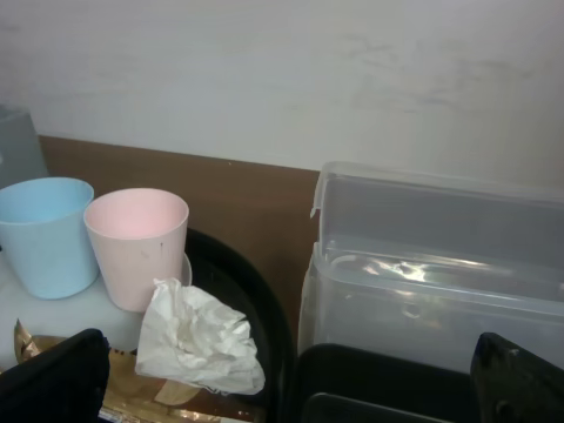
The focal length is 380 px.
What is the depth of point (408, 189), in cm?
37.7
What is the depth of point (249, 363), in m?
0.230
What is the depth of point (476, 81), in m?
0.529
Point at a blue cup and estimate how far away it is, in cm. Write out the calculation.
Pixel: (34, 210)
Endpoints: (36, 179), (43, 298)
Size in pixels = √((43 − 36)² + (298 − 179)²) = 119 px
True size ≈ 10.1 cm
Depth = focal length × true size / size in pixels = 380 × 10.1 / 119 = 32.3 cm
